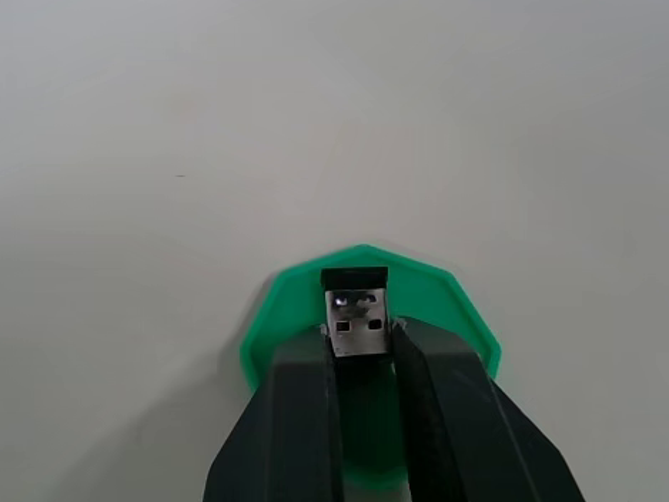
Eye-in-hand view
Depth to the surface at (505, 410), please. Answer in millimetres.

Approximately 69 mm.

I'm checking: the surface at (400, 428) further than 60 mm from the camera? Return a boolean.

true

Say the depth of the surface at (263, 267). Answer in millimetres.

131 mm, roughly.

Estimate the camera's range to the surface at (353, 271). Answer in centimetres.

It's 10.8 cm away.

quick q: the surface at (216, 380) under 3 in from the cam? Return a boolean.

false

